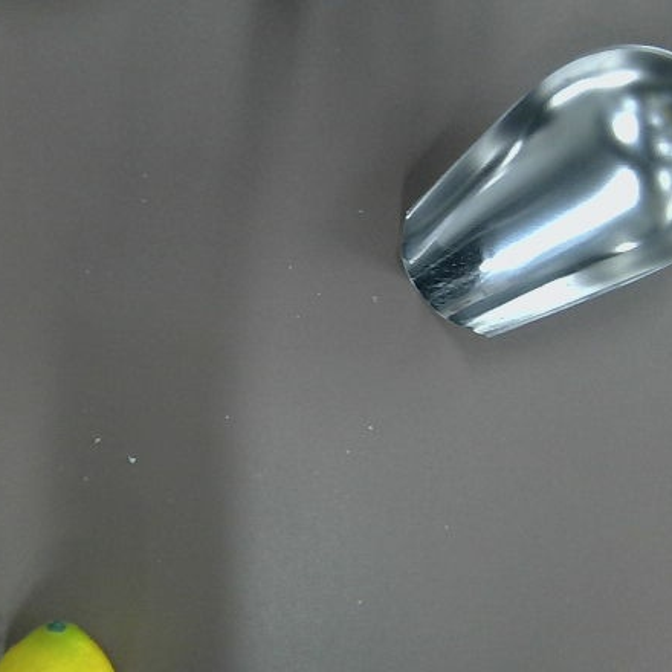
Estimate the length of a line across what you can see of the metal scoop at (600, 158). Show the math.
Physical size ≈ 9.7 cm
Edge pixels: (562, 69), (649, 273)
Apparent size = √((649 − 562)² + (273 − 69)²) = 222 px
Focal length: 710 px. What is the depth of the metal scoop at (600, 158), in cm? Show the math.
Depth = focal length × physical size / apparent size = 710 × 9.7 / 222 = 31.0 cm
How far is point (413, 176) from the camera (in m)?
0.344
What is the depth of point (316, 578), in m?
0.351
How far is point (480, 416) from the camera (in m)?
0.347
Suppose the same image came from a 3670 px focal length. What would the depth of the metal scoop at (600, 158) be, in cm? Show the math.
Depth = focal length × physical size / apparent size = 3670 × 9.7 / 222 = 160.4 cm
